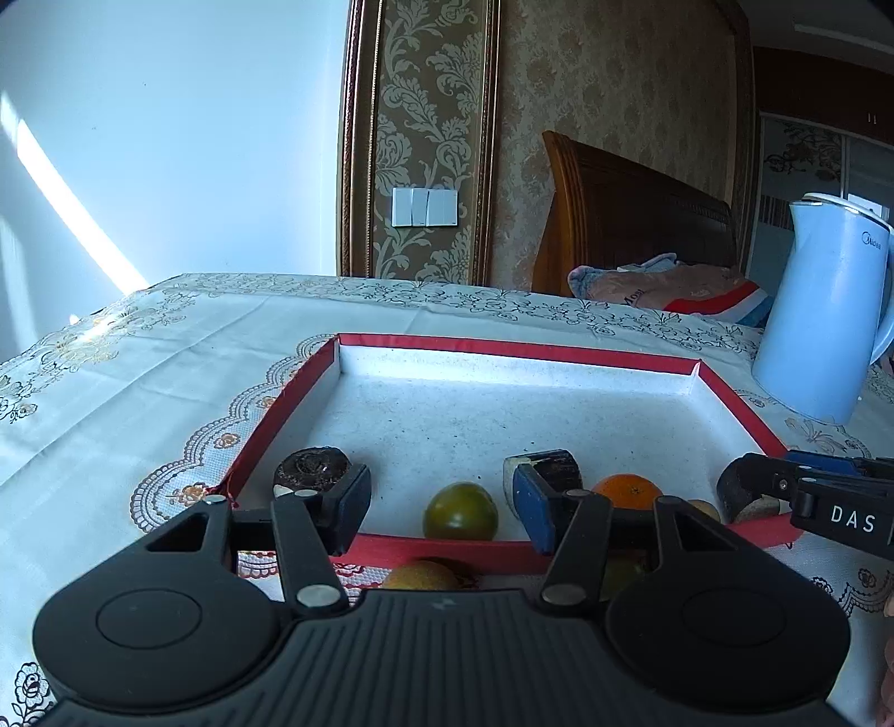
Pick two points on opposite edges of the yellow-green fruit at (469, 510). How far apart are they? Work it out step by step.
Actual size ≈ 3.2 cm
Edges: (425, 509), (497, 511)
Size in the image = sqrt((497 - 425)^2 + (511 - 509)^2) = 72 px
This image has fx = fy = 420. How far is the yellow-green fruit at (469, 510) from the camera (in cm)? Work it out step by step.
Depth = focal length * actual size / size in the image = 420 * 3.2 / 72 = 18.7 cm
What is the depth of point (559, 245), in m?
1.157
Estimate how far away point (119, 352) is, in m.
0.348
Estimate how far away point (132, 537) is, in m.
0.160
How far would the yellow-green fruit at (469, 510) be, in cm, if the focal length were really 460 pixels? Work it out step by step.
Depth = focal length * actual size / size in the image = 460 * 3.2 / 72 = 20.4 cm
